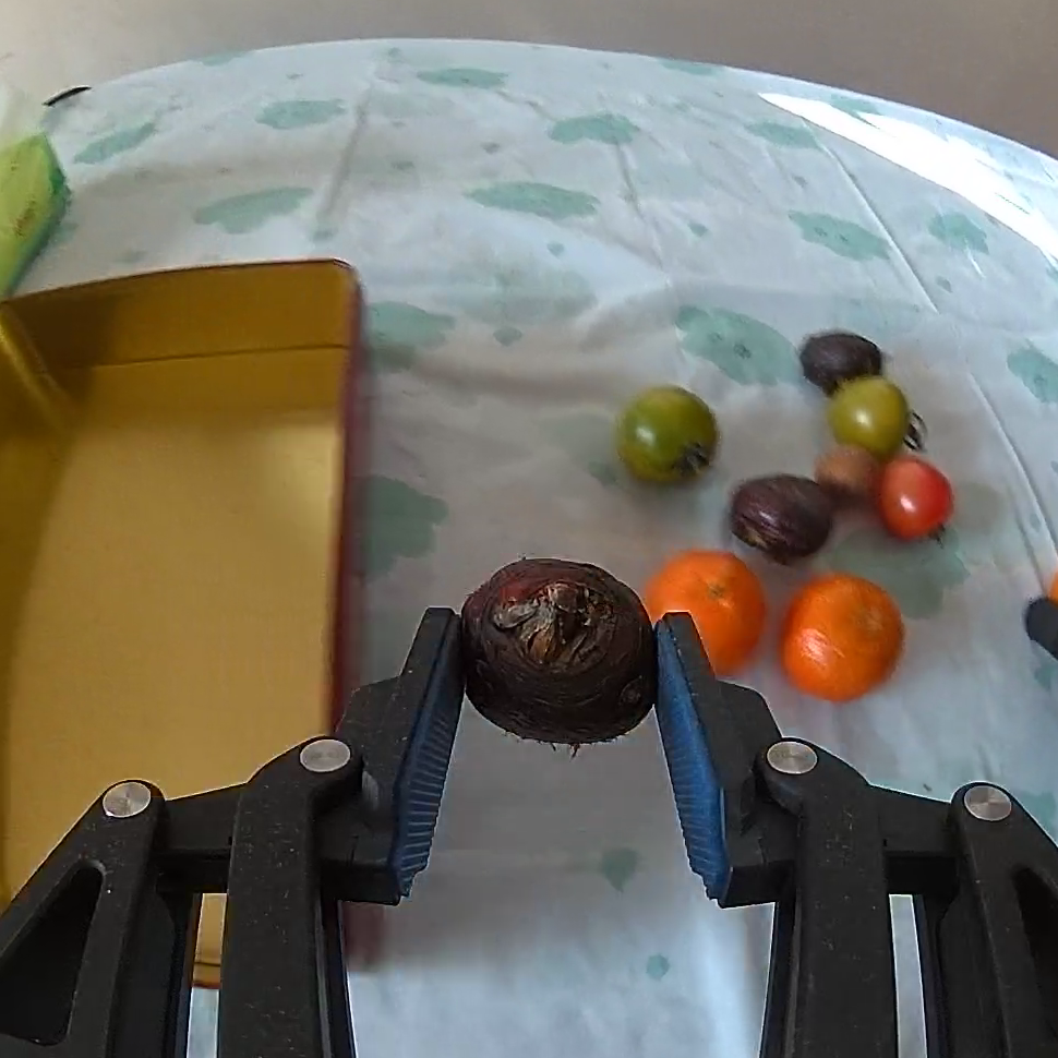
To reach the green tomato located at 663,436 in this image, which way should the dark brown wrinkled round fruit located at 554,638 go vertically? Up
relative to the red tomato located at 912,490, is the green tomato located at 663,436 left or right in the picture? Left
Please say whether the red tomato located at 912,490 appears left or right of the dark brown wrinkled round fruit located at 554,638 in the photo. Right
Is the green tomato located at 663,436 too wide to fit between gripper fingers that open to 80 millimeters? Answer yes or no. No
